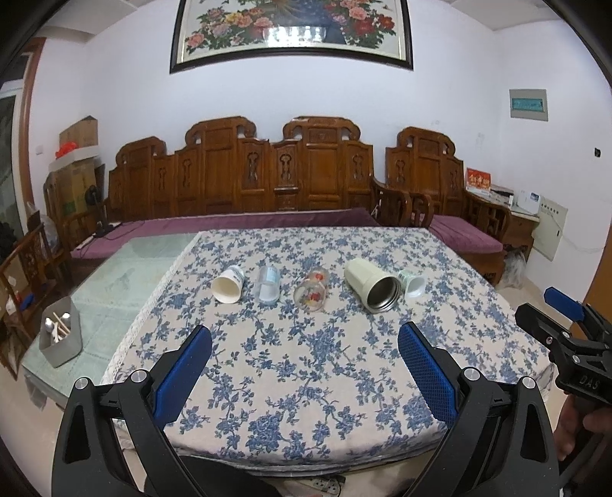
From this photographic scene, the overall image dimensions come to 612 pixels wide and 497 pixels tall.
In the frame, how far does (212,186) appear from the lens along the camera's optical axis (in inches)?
57.95

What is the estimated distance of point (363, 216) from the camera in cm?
142.2

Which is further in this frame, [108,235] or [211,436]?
[108,235]

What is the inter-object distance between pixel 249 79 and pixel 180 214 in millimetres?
1087

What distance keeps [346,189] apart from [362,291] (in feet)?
3.891

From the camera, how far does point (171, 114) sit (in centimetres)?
128.3

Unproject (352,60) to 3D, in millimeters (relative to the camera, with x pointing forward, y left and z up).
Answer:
(1188, -331, 1412)

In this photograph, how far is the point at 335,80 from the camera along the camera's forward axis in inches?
49.79

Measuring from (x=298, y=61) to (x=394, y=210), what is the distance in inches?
48.02

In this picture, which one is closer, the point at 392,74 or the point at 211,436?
the point at 211,436

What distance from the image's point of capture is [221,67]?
1.164 metres

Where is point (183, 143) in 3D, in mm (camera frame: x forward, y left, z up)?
(1393, 890, 849)

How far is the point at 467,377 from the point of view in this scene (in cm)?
6.3

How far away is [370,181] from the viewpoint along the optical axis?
150.2 centimetres

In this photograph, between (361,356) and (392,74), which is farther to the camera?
(392,74)

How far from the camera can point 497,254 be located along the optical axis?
1.096 m

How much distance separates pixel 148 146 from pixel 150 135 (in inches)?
3.52

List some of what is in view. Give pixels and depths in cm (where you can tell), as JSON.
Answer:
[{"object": "carved wooden sofa", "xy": [275, 184], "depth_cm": 149.4}, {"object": "blue-flowered tablecloth", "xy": [306, 355], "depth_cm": 39.0}, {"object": "clear plastic cup", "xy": [267, 286]}, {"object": "small white-green cup", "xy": [412, 281], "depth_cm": 51.8}, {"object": "white paper cup", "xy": [228, 285], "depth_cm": 50.2}, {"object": "grey utensil box", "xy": [61, 336]}]
